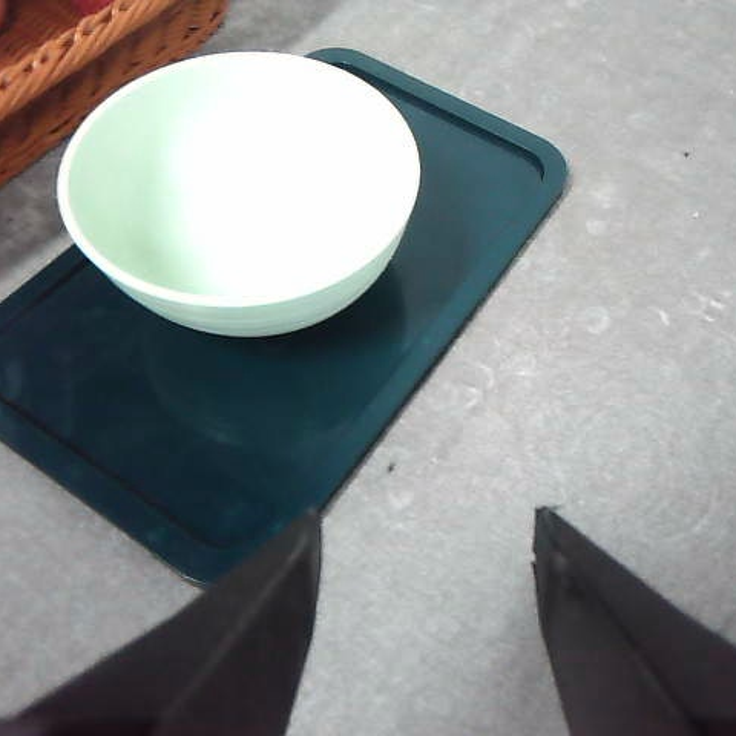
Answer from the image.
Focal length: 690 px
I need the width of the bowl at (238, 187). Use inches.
About 5.1 in, judging by the image.
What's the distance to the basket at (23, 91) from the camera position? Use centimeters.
Roughly 28.0 cm.
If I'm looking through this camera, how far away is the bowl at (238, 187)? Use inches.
The camera is 12.3 in from the bowl at (238, 187).
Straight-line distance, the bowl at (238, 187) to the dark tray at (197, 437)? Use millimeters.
Straight line: 117 mm.
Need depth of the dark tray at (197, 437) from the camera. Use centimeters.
About 26.9 cm.
